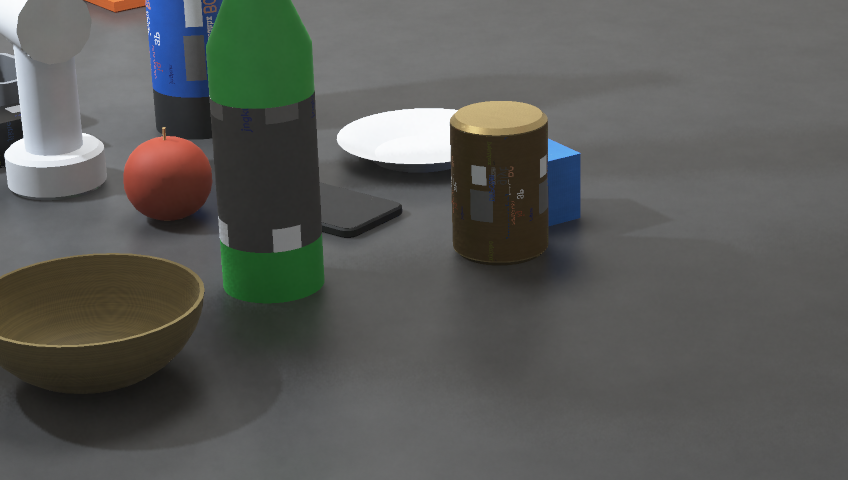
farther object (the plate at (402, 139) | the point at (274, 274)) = the plate at (402, 139)
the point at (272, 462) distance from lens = 1.2 meters
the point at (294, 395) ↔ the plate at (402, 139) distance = 0.5 meters
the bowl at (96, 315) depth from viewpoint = 1.4 meters
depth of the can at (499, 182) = 1.5 meters
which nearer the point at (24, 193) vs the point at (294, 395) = the point at (294, 395)
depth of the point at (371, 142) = 1.8 meters
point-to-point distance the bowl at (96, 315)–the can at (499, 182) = 0.3 meters
